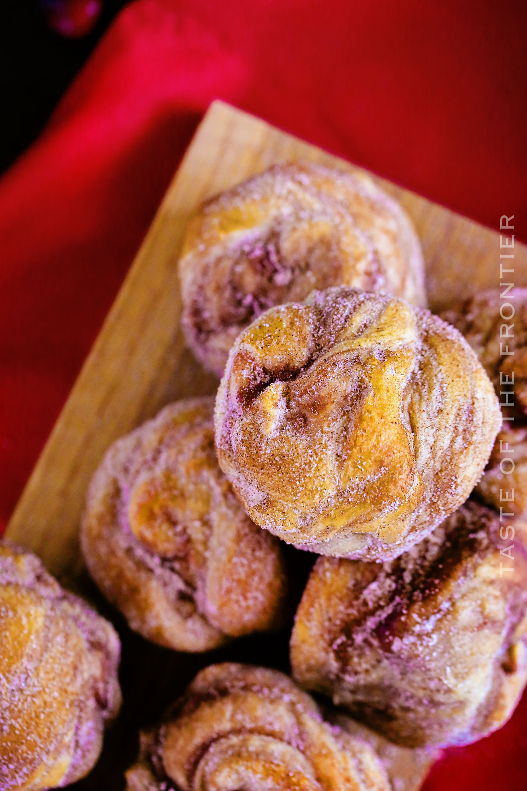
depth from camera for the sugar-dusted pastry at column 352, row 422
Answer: Around 27.5 cm
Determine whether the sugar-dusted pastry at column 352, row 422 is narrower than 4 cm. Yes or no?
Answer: No
